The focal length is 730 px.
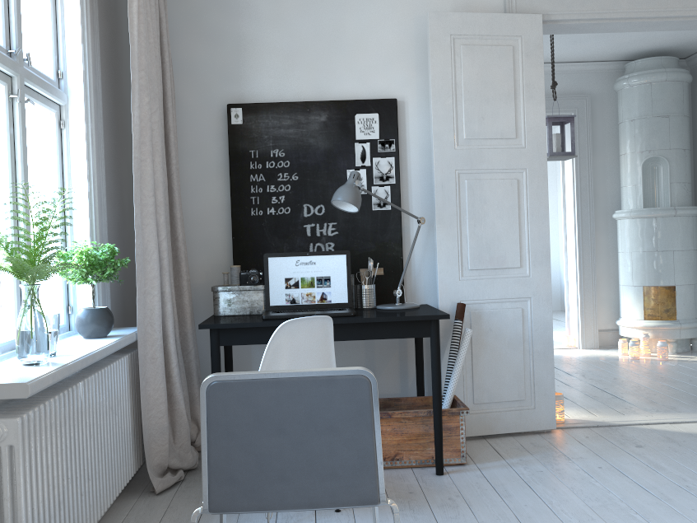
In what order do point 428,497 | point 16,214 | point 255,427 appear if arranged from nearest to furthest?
point 255,427 → point 16,214 → point 428,497

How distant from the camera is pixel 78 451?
8.12 ft

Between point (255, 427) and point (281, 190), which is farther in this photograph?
point (281, 190)

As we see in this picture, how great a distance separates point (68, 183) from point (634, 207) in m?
5.41

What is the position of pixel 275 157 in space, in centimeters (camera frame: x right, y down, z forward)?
(-41, -58, 405)

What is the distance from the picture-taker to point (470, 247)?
403 centimetres

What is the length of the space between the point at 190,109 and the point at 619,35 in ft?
13.2

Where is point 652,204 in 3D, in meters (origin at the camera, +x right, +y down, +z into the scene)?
(2.84, -0.53, 6.89)

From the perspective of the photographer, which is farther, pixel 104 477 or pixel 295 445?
pixel 104 477

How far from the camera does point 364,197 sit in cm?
408

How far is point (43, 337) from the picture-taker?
2271 mm

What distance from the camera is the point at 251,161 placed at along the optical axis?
4.04 m

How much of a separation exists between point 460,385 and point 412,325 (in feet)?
2.51

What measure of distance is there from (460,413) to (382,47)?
2.06 m

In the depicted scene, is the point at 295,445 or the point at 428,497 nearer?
the point at 295,445

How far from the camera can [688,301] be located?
6732 millimetres

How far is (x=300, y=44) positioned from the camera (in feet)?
13.5

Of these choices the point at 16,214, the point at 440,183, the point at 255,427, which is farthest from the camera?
the point at 440,183

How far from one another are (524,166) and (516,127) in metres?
0.22

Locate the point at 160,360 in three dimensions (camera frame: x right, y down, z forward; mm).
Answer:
(-861, 451, 3311)

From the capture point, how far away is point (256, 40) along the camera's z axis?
161 inches

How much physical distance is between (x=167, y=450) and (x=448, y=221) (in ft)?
6.15

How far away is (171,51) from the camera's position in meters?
4.07
